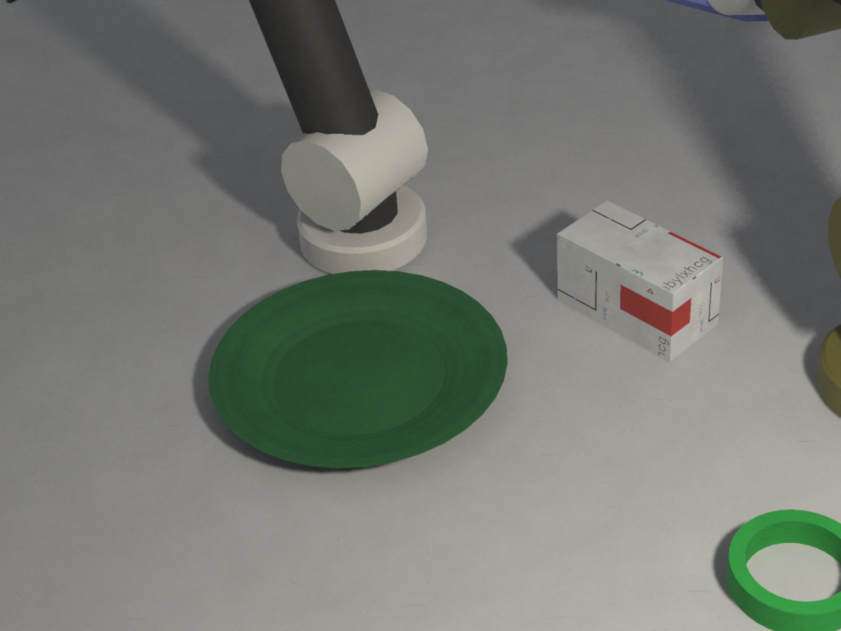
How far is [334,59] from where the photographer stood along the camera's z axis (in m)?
1.32

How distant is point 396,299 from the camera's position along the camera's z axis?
53.49 inches

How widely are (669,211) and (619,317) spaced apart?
7.60 inches

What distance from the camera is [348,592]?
1.11 metres

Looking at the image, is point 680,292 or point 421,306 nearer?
point 680,292

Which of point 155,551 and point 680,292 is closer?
point 155,551

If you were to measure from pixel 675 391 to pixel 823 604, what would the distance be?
0.26 m

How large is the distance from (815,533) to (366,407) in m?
0.38

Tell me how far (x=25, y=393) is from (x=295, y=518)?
297 mm

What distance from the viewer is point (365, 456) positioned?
1.20m

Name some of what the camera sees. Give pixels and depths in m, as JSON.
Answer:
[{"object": "box", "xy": [639, 279], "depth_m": 1.261}]

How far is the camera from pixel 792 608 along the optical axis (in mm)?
1042

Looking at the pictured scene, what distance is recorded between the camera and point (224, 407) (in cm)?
125.1

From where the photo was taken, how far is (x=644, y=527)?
1.14 meters

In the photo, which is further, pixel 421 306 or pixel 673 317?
pixel 421 306

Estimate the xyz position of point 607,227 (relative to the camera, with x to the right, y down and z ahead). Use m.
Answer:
(0.164, -0.077, 1.315)

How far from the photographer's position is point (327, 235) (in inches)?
55.22

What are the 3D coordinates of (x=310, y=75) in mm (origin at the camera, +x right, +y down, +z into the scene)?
(-97, -210, 1319)
